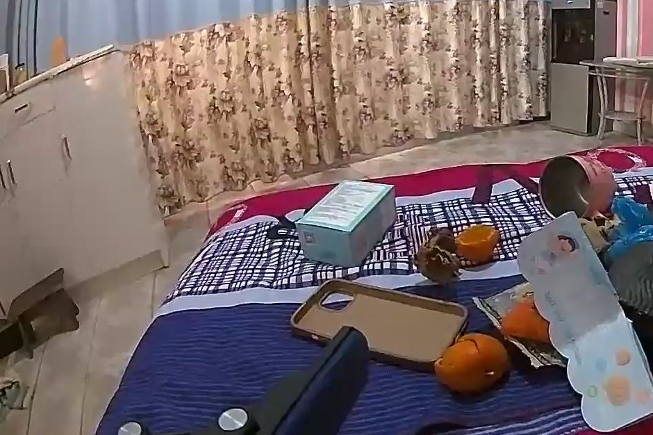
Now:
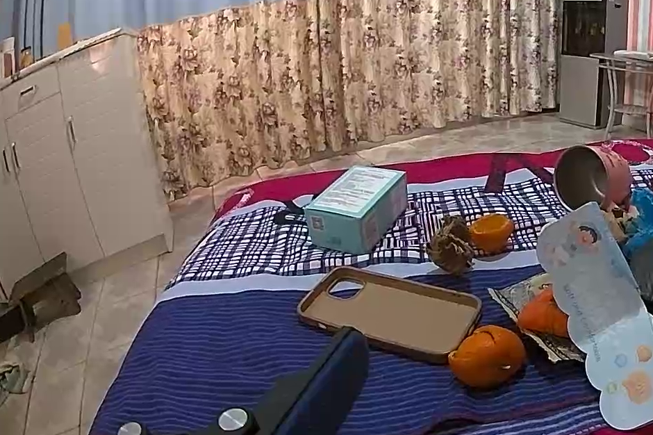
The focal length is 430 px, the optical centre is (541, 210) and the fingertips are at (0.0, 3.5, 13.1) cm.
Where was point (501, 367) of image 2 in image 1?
[485, 373]
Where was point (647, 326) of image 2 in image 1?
[625, 331]
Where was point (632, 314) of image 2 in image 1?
[611, 320]
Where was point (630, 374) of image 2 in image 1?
[610, 377]
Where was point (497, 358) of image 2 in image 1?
[482, 365]
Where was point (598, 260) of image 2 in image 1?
[577, 268]
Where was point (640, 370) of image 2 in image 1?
[619, 374]
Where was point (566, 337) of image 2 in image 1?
[548, 343]
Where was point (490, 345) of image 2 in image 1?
[474, 352]
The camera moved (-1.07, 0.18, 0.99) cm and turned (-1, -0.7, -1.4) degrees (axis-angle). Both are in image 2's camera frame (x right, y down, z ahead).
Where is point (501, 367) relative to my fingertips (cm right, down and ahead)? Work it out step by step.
Same point in image 1: (485, 373)
Lens distortion: too large to triangulate
Depth by eye ≈ 25.9 cm
Right of the camera ≈ -2.5 cm
Down from the camera ≈ 10.0 cm
Offset = (right, down, depth) − fingertips = (-2.5, 10.0, 25.9) − (0.0, 3.5, 13.1) = (-2.5, 6.5, 12.8) cm
Would closing now pinch that exact spot? no
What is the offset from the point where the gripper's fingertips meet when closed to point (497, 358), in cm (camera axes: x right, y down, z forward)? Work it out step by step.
Same point in image 1: (482, 365)
Lens distortion: too large to triangulate
Depth by eye ≈ 26.0 cm
Right of the camera ≈ -2.8 cm
Down from the camera ≈ 9.4 cm
Offset = (right, down, depth) − fingertips = (-2.8, 9.4, 26.0) − (0.0, 3.5, 13.1) = (-2.8, 5.9, 12.9) cm
Would closing now pinch that exact spot? no
